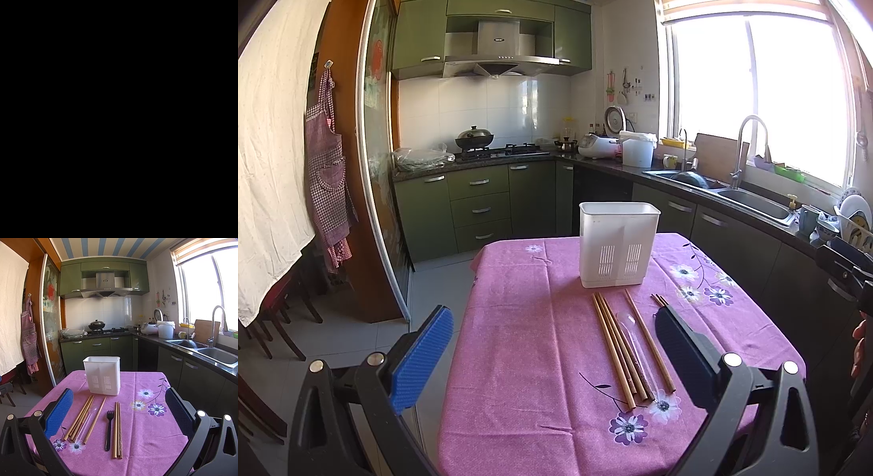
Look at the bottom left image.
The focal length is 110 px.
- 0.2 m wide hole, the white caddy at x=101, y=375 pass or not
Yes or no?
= Yes.
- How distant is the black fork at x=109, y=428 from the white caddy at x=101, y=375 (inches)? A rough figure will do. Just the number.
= 8
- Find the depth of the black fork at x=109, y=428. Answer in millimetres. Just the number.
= 301
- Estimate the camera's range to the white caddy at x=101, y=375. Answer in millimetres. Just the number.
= 440
